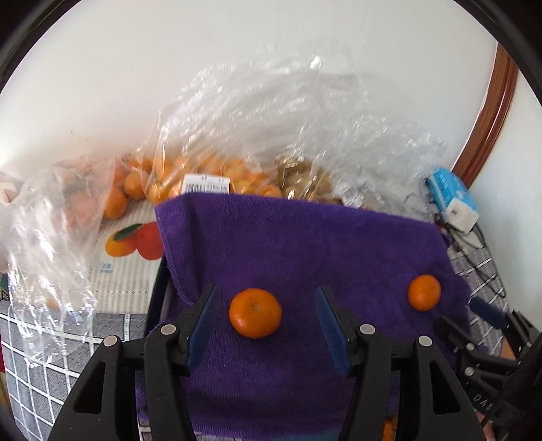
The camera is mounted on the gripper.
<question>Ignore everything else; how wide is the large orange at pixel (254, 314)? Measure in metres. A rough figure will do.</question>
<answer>About 0.04 m</answer>
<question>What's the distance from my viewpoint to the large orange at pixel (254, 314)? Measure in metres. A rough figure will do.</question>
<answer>About 0.14 m</answer>
